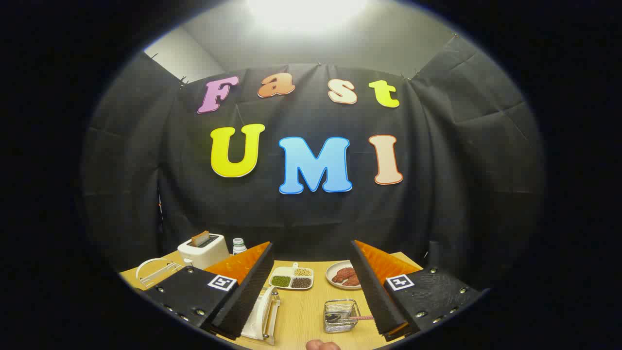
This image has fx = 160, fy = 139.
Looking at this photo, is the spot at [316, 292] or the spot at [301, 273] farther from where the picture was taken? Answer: the spot at [301, 273]
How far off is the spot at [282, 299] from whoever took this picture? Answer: 351 millimeters
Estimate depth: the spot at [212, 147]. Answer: 688 millimeters
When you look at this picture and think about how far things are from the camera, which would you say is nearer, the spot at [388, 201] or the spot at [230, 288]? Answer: the spot at [230, 288]
